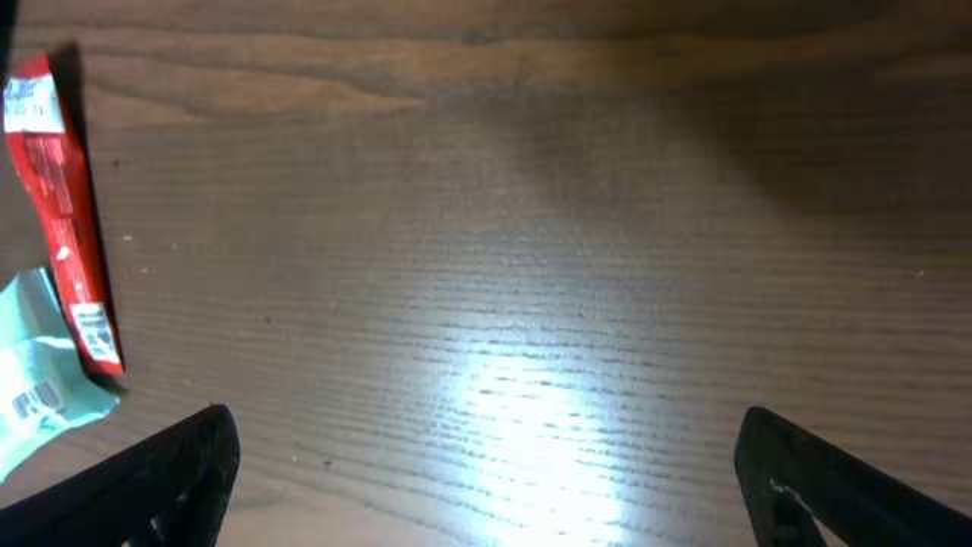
- What's the move from fingertips to the red packet, per gripper axis?
[A] right: 20.2 centimeters, then up: 3.4 centimeters, then forward: 15.5 centimeters
[B] left: 20.2 centimeters, then down: 3.4 centimeters, then forward: 15.5 centimeters
[C] left: 20.2 centimeters, then up: 3.4 centimeters, then forward: 15.5 centimeters
[D] right: 20.2 centimeters, then down: 3.4 centimeters, then forward: 15.5 centimeters
- C
